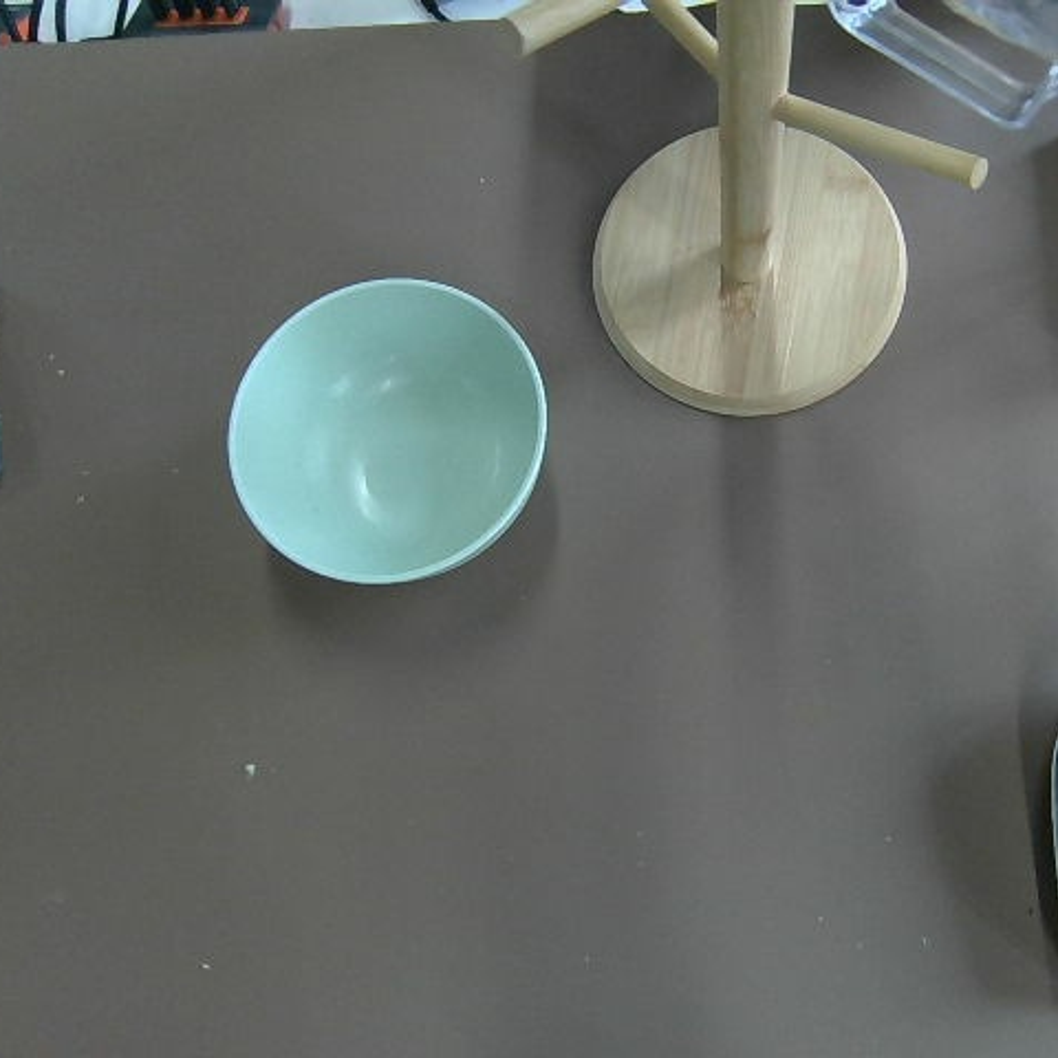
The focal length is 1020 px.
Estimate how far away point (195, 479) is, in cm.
48.7
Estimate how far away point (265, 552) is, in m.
0.476
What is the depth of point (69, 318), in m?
0.510
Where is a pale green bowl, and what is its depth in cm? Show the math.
Position in the image: (386, 439)
Opposite edges: (230, 432), (545, 432)
Apparent size = 545 − 230 = 315 px
True size ≈ 13.4 cm
Distance from the camera = focal length × true size ÷ apparent size = 1020 × 13.4 ÷ 315 = 43.4 cm
